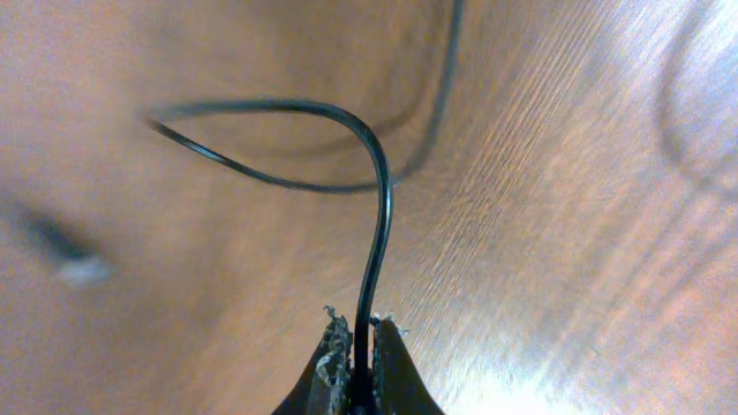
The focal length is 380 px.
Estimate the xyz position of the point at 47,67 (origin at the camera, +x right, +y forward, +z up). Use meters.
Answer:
(-0.149, 0.172, 0.065)

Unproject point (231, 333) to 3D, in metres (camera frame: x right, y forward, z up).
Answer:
(-0.072, 0.195, -0.066)

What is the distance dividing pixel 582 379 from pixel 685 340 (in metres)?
0.047

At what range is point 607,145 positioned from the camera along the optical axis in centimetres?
15.1

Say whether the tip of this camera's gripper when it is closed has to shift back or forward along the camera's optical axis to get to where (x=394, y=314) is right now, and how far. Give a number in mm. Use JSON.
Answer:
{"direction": "forward", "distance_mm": 85}

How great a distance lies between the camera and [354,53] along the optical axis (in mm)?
154

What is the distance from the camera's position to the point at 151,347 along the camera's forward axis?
0.668 ft

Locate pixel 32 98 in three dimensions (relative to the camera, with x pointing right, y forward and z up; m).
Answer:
(-0.160, 0.177, 0.052)

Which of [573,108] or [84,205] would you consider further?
[84,205]

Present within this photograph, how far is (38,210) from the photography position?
191 mm

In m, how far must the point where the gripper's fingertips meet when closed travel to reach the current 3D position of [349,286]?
0.085

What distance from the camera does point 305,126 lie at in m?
0.164

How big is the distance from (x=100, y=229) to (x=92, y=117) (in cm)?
5.6

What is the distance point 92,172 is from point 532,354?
0.230 m

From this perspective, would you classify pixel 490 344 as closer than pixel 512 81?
No

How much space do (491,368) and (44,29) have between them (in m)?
0.260

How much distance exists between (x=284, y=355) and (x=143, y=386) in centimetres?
9.0

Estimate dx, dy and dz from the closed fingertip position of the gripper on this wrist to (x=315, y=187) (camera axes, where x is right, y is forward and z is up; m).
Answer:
(-0.024, 0.075, 0.043)

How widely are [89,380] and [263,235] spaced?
146mm

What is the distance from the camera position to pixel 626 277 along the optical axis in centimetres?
16.3

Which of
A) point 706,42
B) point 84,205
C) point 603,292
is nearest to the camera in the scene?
point 706,42

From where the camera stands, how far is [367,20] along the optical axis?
0.493ft

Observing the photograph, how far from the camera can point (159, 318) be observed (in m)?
0.198

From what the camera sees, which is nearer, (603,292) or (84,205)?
(603,292)

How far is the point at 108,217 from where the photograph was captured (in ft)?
0.614

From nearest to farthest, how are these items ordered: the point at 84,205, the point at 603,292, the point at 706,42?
the point at 706,42 < the point at 603,292 < the point at 84,205

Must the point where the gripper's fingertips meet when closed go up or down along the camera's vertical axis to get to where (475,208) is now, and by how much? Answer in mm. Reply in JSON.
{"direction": "up", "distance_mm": 34}
